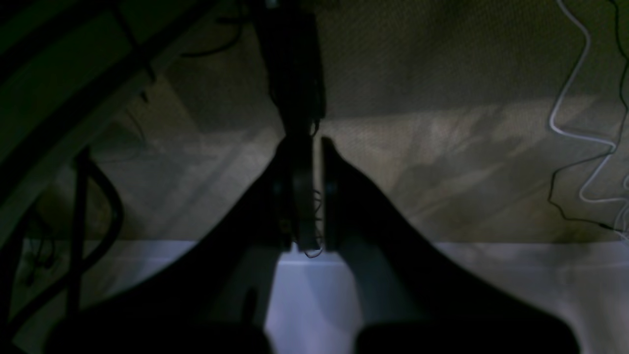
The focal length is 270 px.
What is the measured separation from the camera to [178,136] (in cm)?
79.7

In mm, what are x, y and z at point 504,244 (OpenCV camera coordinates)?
(764, 269, 1080)

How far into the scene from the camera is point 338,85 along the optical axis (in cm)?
63.3

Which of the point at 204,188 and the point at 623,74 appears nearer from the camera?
the point at 623,74

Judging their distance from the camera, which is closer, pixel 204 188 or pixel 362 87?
pixel 362 87

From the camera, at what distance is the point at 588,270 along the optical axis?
1.01 m

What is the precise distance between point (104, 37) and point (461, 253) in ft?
4.12

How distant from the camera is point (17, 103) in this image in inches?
4.18

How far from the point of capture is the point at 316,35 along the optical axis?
546mm

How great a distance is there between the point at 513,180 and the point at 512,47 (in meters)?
0.44

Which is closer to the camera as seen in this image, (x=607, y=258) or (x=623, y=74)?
(x=623, y=74)

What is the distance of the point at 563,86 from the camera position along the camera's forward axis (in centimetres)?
58.6

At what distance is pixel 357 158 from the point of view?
0.80 meters

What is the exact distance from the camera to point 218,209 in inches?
42.24

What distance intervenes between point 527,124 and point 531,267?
69.1 centimetres

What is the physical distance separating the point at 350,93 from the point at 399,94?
0.12 metres

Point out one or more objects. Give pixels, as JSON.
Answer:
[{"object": "white cable", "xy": [561, 98]}]

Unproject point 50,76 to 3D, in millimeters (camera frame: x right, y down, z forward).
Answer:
(-118, -45, 118)
